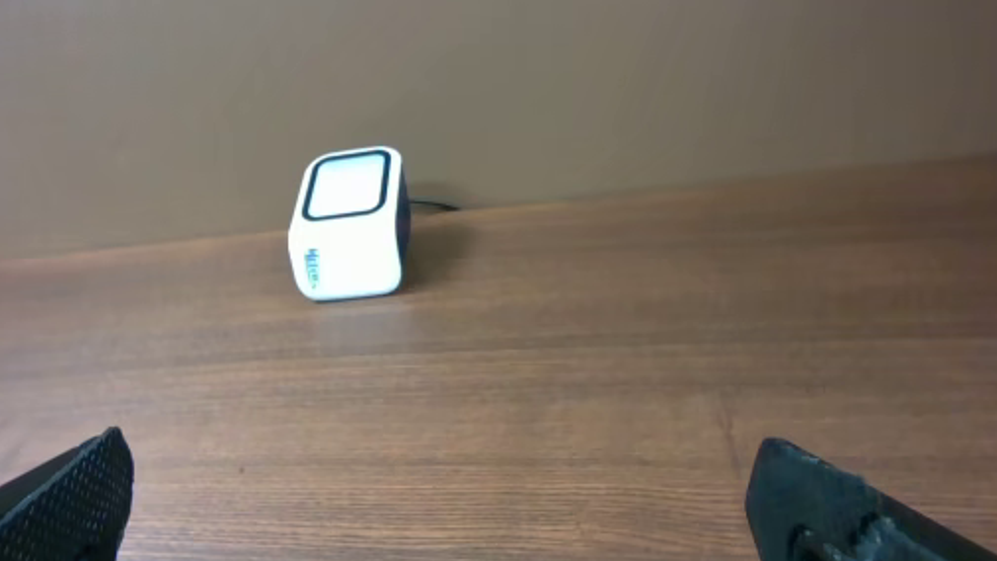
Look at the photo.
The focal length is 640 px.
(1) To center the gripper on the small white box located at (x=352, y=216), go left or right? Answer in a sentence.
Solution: The small white box located at (x=352, y=216) is positioned to the gripper's left.
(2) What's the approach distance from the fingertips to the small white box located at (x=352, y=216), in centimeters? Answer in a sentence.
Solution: Along the tool axis, the small white box located at (x=352, y=216) sits beyond the tool tip by 40 cm.
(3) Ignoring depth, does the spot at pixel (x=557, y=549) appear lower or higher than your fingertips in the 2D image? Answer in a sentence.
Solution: In the 2D image, the spot at pixel (x=557, y=549) appears lower than the fingertips.
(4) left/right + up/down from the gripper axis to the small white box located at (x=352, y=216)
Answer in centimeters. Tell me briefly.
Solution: The gripper should go 7 cm left and 13 cm down.
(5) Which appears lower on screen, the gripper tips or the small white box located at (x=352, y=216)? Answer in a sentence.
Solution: The gripper tips are lower in the shot.
